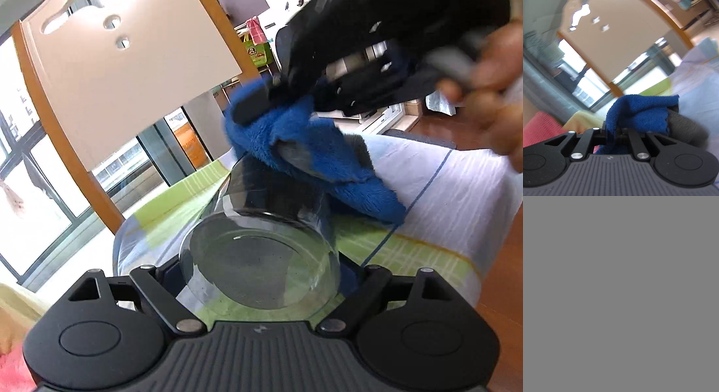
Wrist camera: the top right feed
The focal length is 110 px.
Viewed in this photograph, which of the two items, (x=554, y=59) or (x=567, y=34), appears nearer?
(x=567, y=34)

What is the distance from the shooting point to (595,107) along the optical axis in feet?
11.231

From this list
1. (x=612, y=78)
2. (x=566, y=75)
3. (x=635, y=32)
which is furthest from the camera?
(x=566, y=75)

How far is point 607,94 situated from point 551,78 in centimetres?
210.6

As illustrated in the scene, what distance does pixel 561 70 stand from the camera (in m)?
1.828

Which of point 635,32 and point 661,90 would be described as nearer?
point 635,32

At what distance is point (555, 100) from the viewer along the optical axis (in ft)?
2.937

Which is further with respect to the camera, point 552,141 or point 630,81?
point 630,81

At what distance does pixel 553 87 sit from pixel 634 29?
3.170 ft

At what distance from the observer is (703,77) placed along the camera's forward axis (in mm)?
230

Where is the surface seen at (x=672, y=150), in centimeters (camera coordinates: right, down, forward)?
(3.3, 3.2, 6.0)

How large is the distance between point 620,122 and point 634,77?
2598 millimetres

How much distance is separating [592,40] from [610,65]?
5.06 inches

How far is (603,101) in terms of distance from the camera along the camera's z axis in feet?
10.525

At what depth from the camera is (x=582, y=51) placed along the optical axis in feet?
1.459

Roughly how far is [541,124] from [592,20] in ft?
3.417

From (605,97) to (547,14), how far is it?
259.2cm

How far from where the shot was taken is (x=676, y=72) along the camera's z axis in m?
0.347

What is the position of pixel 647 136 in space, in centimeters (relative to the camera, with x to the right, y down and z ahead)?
(2.1, 2.9, 8.2)

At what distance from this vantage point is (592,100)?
3.398 metres

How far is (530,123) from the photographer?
86.2 cm

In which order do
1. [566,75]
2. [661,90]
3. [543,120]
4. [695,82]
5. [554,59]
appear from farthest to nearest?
1. [566,75]
2. [554,59]
3. [543,120]
4. [661,90]
5. [695,82]

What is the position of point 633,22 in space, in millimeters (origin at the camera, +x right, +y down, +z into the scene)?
(46, -243, 307)
